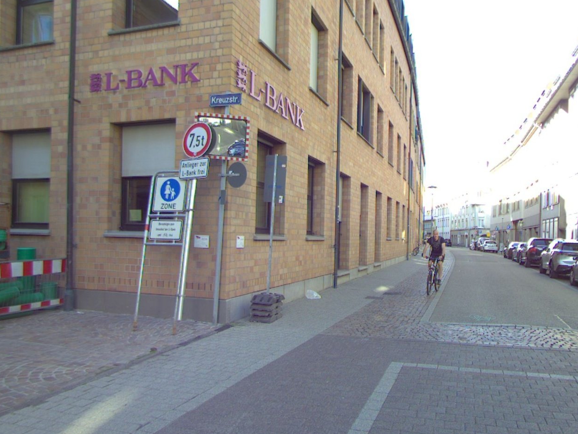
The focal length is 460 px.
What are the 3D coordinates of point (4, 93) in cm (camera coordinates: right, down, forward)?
(-598, -249, 1006)

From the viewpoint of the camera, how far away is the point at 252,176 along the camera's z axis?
897 cm

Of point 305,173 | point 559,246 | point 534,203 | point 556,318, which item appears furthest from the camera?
point 534,203

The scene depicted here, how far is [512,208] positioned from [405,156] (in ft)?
95.8

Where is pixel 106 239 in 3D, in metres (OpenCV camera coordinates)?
(-3.49, 0.42, 8.96)

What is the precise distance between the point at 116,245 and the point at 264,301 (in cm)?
303

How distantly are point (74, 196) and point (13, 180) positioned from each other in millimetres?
2278

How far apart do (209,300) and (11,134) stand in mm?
6092

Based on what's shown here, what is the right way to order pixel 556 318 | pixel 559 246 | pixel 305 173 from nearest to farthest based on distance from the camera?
pixel 556 318 → pixel 305 173 → pixel 559 246

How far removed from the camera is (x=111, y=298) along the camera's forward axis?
8.91 m

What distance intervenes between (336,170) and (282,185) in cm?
376

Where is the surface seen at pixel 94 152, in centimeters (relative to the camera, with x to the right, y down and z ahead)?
(-376, -119, 913)

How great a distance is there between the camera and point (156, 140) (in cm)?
891

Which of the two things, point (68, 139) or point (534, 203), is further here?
point (534, 203)

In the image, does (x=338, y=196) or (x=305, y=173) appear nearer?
(x=305, y=173)

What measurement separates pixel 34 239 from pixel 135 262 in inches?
128

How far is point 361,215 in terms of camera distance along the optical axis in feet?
62.0

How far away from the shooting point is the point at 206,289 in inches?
320

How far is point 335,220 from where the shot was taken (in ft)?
52.6

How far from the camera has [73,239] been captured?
9.24 metres

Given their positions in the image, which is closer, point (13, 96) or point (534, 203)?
point (13, 96)

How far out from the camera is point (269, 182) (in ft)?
28.4

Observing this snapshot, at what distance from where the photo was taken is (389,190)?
2418 centimetres
